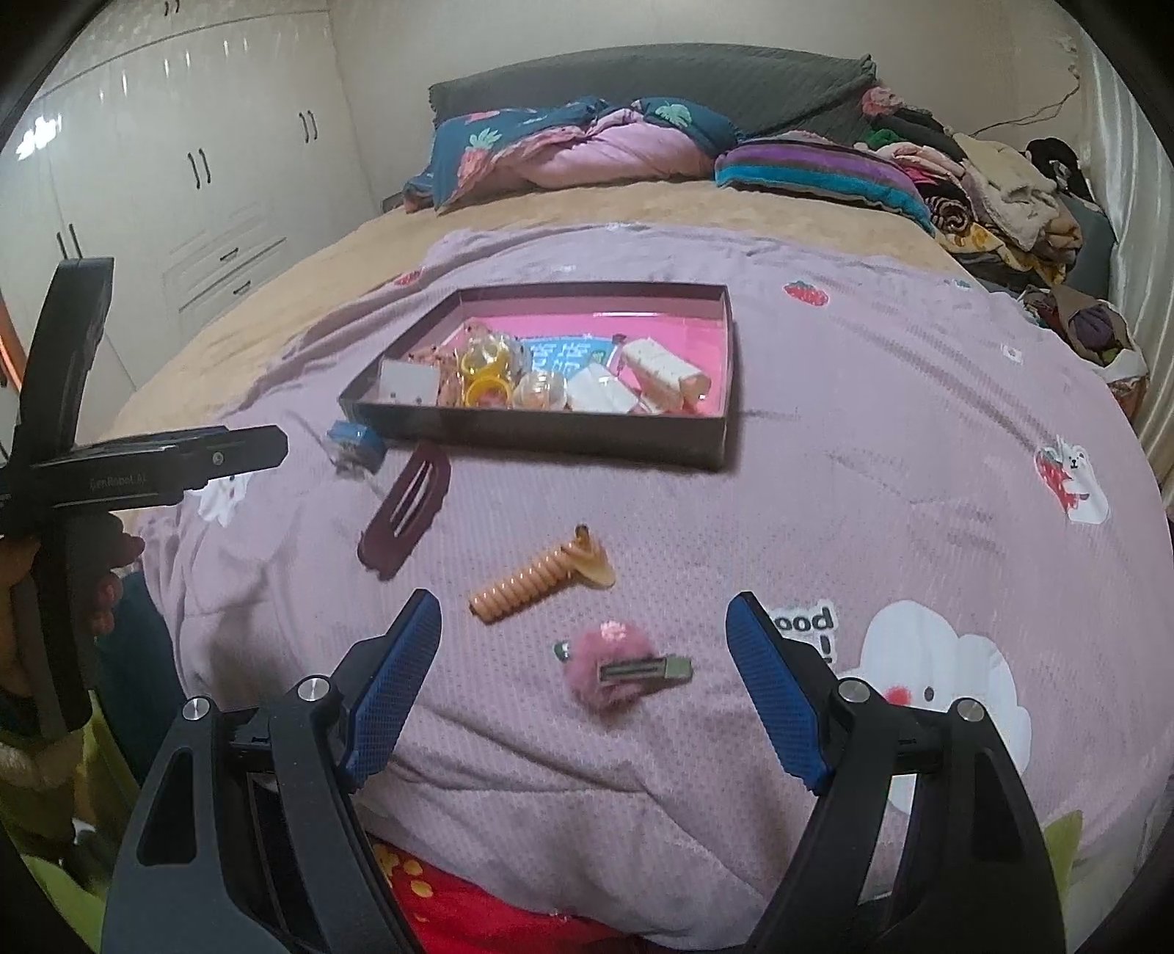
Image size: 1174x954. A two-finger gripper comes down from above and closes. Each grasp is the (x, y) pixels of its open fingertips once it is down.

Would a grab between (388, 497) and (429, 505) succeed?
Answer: Yes

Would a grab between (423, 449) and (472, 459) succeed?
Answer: No

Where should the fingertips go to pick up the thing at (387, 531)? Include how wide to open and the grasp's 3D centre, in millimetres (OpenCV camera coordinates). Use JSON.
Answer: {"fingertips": [[376, 493], [441, 512]], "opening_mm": 62, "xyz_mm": [-117, 13, 284]}

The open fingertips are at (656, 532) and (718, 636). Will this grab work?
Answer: No

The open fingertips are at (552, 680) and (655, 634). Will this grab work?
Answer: Yes

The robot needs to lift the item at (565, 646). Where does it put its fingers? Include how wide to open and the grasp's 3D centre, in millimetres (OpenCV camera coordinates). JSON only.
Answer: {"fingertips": [[603, 616], [649, 716]], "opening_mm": 55, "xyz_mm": [19, 82, 192]}

